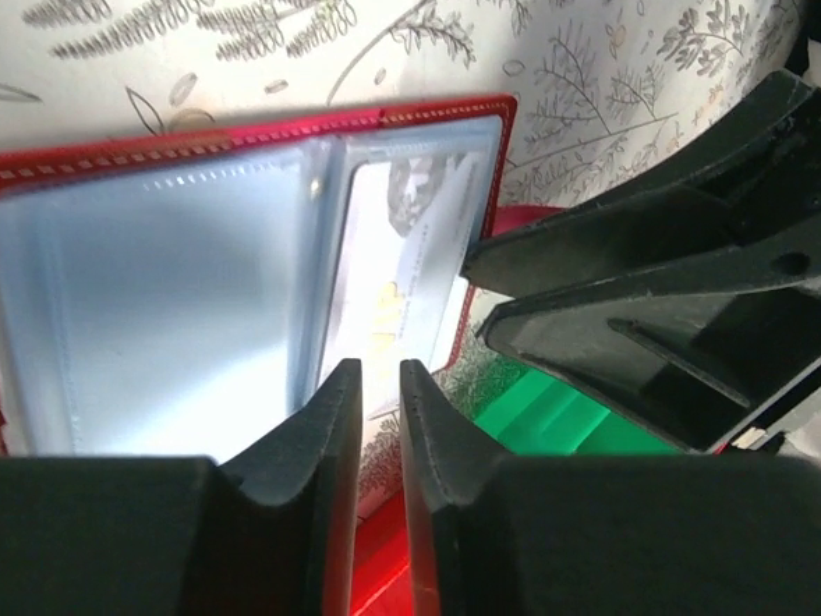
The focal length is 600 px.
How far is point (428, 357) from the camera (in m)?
0.208
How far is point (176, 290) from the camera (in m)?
0.121
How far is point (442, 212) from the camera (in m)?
0.173
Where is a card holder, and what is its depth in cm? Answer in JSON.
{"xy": [160, 264], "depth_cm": 11.5}
